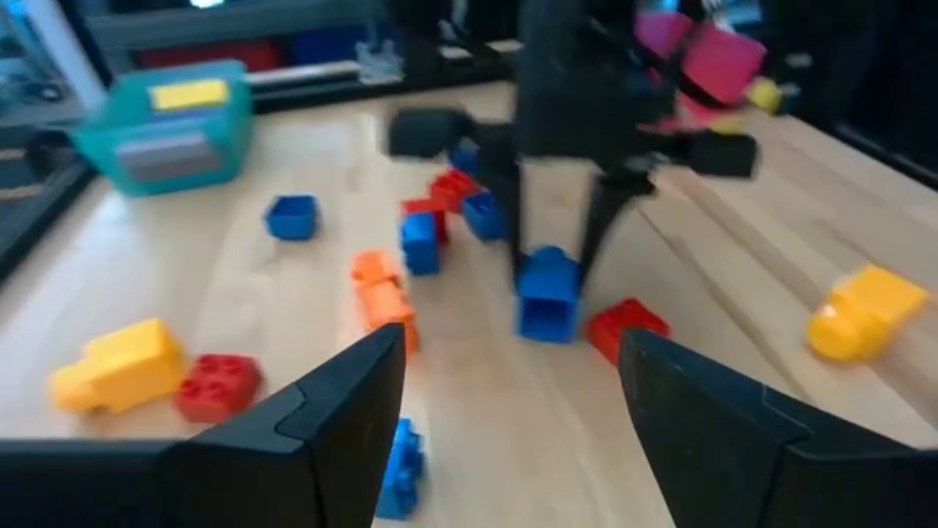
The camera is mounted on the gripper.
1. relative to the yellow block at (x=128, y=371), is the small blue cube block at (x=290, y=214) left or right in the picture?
right
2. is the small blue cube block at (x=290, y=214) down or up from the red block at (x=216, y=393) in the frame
up
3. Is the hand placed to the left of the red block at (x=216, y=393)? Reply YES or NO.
NO
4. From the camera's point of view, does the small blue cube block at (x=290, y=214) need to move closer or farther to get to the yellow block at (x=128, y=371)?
closer
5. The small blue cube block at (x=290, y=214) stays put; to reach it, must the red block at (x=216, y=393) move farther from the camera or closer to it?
farther
